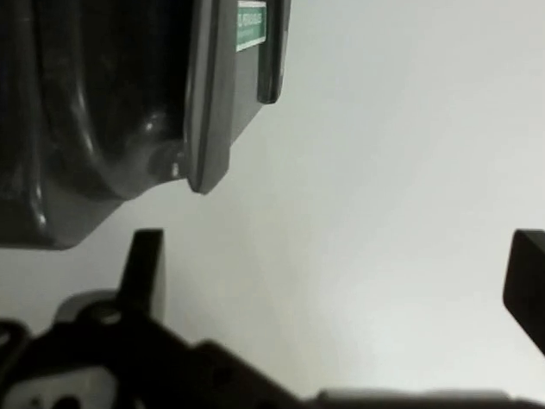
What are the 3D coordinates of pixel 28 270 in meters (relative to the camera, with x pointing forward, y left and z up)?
(0.850, 0.336, -0.091)

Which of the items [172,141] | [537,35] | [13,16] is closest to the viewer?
[13,16]

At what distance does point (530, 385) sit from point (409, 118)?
0.37 meters

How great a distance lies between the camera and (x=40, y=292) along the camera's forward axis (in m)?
0.86

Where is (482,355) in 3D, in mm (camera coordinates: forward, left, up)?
(832, -262, -190)

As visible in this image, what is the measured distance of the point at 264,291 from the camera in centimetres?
83.7

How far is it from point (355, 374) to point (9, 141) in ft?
2.33

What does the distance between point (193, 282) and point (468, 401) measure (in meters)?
0.76

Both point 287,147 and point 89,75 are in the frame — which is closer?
point 89,75

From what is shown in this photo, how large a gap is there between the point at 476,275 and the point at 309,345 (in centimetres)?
22.9

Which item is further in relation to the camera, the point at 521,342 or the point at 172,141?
the point at 521,342

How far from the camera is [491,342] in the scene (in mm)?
827

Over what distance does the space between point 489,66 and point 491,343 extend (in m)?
0.34

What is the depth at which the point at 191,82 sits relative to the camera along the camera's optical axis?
9.15 inches

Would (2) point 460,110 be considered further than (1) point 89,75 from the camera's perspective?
Yes

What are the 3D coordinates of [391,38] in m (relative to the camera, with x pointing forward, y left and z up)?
(0.737, -0.135, 0.192)

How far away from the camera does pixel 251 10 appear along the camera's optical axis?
17.64 inches

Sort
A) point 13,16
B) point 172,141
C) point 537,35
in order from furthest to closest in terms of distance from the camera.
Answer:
point 537,35 > point 172,141 > point 13,16

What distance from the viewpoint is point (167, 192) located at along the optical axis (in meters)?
0.81

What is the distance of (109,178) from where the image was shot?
0.830 ft

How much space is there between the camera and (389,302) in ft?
2.71

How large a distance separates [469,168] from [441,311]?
185 millimetres

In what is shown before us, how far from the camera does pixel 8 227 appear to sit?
23.7 centimetres
